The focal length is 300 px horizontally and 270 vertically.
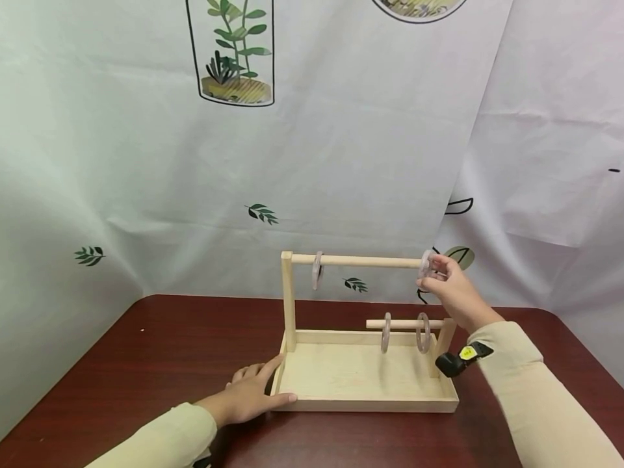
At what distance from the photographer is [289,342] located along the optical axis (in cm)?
57.7

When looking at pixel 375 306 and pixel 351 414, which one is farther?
pixel 375 306

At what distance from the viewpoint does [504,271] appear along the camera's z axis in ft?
2.139

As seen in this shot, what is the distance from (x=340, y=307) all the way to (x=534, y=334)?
1.395 feet

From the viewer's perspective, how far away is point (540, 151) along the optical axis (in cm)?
49.2

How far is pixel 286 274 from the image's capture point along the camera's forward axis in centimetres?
49.3

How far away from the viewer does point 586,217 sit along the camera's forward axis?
48.6 cm

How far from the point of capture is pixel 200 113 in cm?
49.7

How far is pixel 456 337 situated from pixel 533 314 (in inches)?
12.15

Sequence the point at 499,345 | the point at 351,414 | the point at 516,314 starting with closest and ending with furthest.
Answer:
the point at 499,345, the point at 351,414, the point at 516,314

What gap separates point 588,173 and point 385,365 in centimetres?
52.4

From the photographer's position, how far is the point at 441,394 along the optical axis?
49.0 centimetres

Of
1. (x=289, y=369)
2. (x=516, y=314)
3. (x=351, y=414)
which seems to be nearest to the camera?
(x=351, y=414)

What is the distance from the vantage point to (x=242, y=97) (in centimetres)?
47.8

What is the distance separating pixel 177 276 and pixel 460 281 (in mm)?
590

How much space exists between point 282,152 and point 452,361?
0.440m

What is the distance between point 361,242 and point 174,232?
1.232 feet

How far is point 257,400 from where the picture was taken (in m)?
0.437

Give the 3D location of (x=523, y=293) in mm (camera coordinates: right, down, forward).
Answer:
(515, 161, 673)

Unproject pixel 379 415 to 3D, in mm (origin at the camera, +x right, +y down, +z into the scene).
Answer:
(108, 322, 468)

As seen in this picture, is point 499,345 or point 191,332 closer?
point 499,345

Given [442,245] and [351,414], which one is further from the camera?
[442,245]

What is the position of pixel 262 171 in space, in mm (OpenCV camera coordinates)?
(-86, -124, 547)
